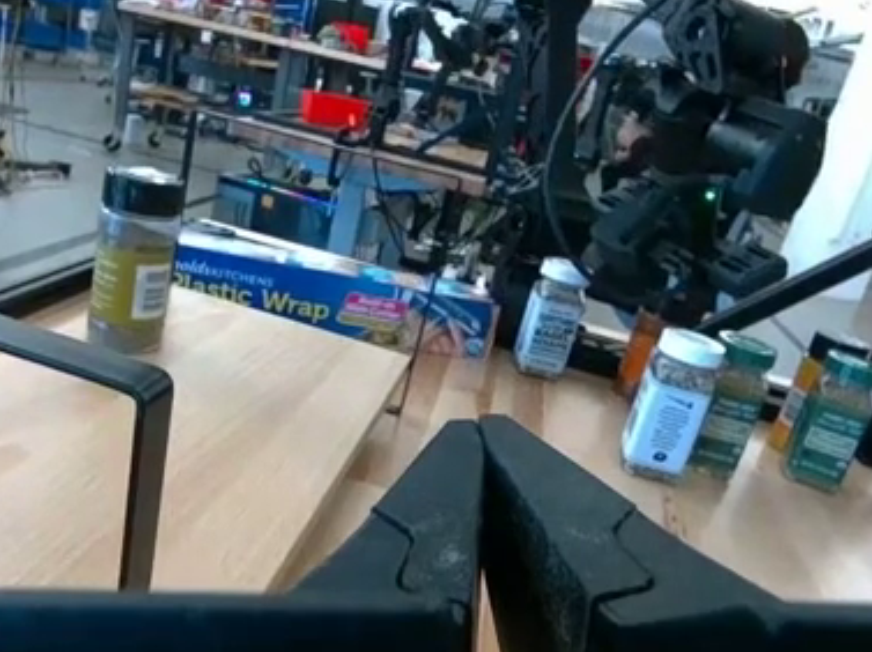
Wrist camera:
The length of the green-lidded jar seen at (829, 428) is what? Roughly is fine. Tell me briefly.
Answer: Estimated 4 inches.
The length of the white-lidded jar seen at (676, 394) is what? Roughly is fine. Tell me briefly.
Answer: Estimated 4 inches.
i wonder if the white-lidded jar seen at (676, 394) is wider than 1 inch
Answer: Yes
